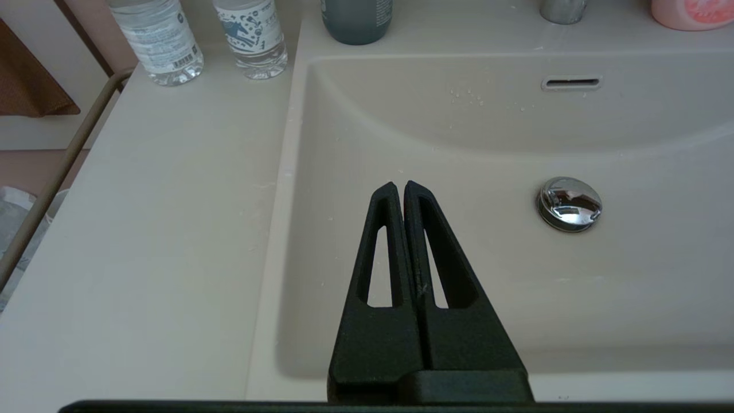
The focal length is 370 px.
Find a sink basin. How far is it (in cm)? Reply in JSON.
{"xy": [610, 294], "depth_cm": 37.4}
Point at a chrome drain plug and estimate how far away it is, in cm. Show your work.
Position in the image: (569, 201)
Edge pixels: (540, 190), (597, 219)
Span in the image = √((597 − 540)² + (219 − 190)²) = 64 px
Actual span ≈ 6.8 cm
Distance = focal length × actual span / span in the image = 370 × 6.8 / 64 = 39.3 cm
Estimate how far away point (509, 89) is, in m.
0.419
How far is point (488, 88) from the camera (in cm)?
41.8
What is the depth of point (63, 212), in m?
0.358
